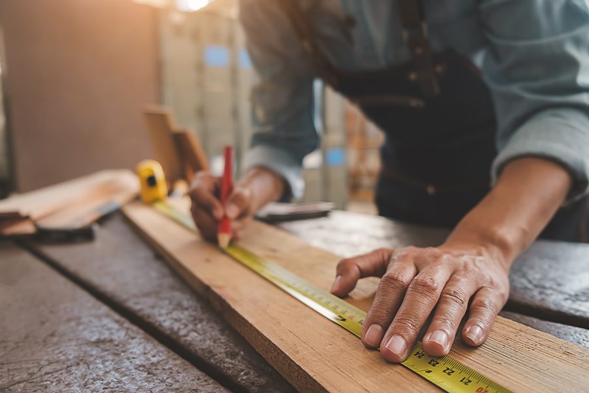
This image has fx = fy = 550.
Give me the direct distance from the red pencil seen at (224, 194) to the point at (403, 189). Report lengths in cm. ~40.5 cm
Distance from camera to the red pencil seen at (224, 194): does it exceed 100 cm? nope
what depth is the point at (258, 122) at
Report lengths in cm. ~99.0 cm
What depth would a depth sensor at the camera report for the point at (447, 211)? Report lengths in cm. ~95.9 cm
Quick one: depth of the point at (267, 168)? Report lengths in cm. ~90.7 cm
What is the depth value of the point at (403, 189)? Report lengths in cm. ~102.3 cm
